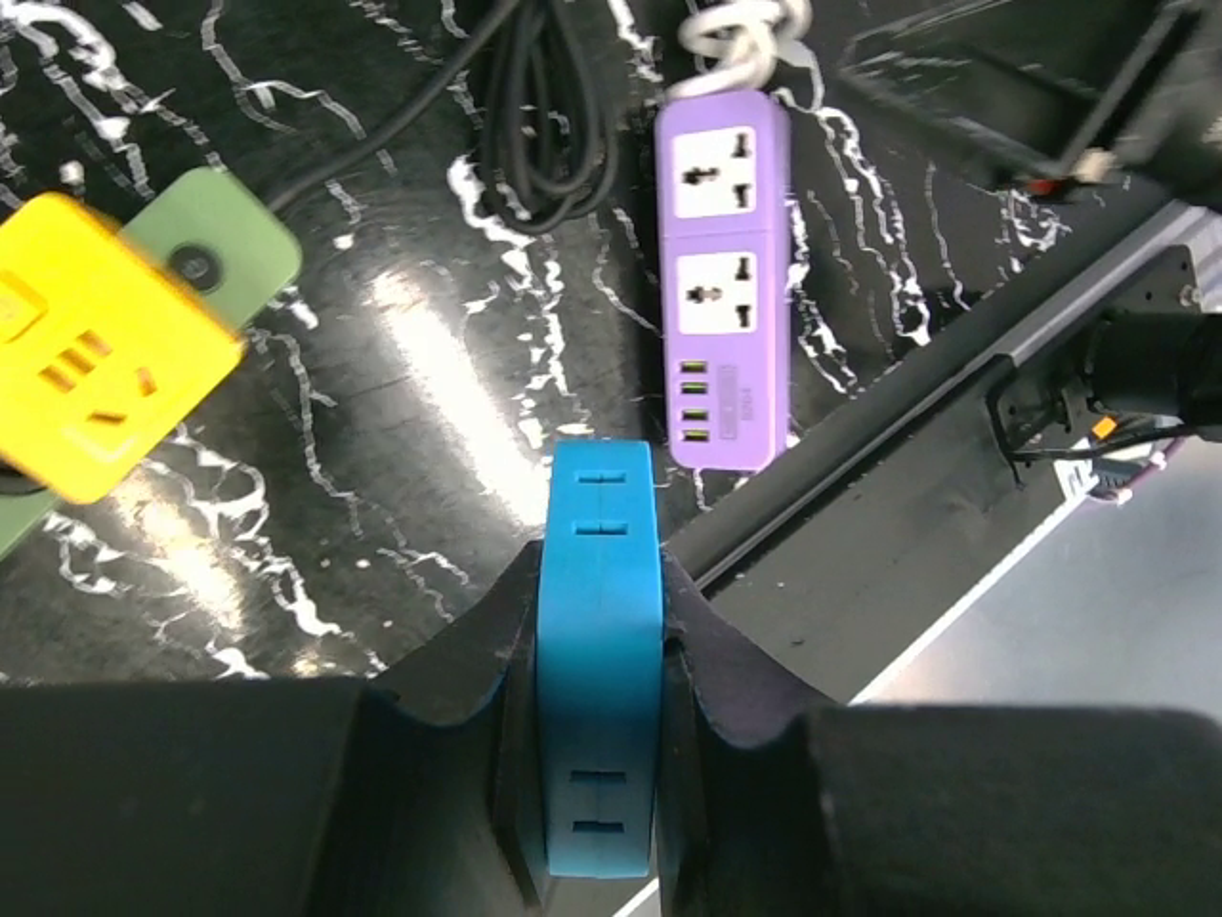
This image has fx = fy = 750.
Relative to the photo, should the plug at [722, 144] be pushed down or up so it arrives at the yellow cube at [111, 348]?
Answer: Down.
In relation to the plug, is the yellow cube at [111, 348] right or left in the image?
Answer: Left.
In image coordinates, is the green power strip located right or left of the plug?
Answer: Left.
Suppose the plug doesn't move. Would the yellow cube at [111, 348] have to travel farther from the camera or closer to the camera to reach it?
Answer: Farther.
